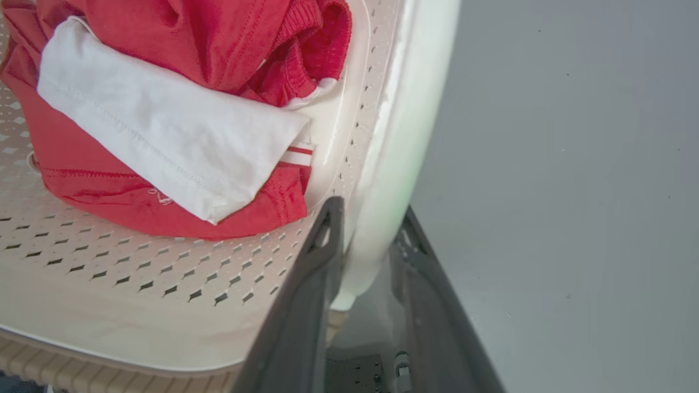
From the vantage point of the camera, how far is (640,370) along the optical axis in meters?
0.39

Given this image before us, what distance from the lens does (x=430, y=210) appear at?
0.39 m

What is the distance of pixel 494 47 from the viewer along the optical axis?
37.7cm

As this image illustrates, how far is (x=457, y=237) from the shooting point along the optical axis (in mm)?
392

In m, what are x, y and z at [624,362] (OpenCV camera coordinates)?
(0.343, 0.209, 0.388)

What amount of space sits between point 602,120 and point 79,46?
49.3cm

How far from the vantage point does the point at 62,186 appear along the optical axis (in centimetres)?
19.8

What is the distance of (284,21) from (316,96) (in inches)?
1.97

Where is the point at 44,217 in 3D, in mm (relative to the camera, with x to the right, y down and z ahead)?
(-180, 13, 190)

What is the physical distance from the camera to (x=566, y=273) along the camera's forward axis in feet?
1.27

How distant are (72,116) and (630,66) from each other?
54.1 centimetres

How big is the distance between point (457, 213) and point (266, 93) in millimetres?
268

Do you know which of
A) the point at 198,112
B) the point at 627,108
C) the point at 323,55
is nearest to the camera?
the point at 198,112

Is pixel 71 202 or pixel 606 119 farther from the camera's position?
pixel 606 119

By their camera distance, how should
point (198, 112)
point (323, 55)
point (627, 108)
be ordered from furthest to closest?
point (627, 108) > point (323, 55) > point (198, 112)

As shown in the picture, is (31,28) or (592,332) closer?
(31,28)

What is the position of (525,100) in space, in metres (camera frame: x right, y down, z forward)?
(0.209, -0.116, 0.379)

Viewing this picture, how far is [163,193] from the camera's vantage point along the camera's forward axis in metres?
0.19

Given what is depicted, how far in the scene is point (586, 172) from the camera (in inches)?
14.92

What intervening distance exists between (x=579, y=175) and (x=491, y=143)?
0.375 feet

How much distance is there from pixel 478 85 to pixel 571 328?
0.32 metres

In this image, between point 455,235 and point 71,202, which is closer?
point 71,202

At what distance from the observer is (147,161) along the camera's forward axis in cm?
18.0
